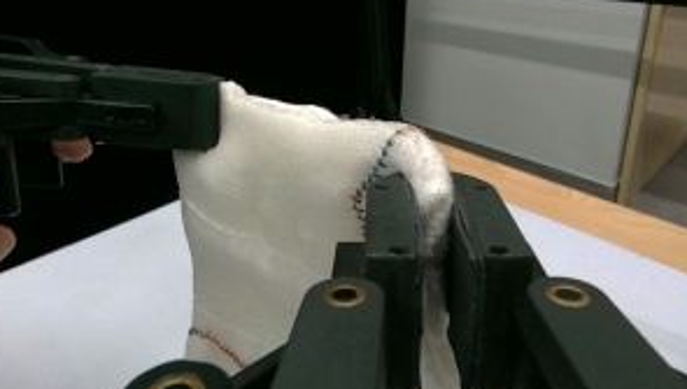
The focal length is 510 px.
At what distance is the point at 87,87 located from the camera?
17.5cm

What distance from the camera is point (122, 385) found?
1.175ft

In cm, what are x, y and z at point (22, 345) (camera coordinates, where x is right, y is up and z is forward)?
(-24.1, -11.4, 40.2)

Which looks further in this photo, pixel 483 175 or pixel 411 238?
pixel 483 175

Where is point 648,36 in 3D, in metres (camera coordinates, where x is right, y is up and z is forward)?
(0.798, 0.415, 1.249)

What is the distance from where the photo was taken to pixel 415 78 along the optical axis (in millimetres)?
1882

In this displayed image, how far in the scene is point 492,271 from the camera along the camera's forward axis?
0.074 metres

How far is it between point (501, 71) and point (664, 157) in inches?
25.76

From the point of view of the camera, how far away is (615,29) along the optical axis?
1.293m

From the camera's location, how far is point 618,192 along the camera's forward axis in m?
1.488

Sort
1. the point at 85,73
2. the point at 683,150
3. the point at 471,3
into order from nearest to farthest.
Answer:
the point at 85,73
the point at 471,3
the point at 683,150

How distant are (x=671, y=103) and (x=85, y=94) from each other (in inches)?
59.04

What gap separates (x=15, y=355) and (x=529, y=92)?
1501mm

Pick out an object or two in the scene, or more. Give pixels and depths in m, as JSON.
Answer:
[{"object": "cloth", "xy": [264, 217], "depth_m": 0.176}]

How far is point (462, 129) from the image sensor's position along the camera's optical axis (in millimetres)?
1824

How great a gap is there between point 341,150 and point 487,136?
1.704m

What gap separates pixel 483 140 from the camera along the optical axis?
1.777 meters

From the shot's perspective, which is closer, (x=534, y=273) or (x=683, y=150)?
(x=534, y=273)
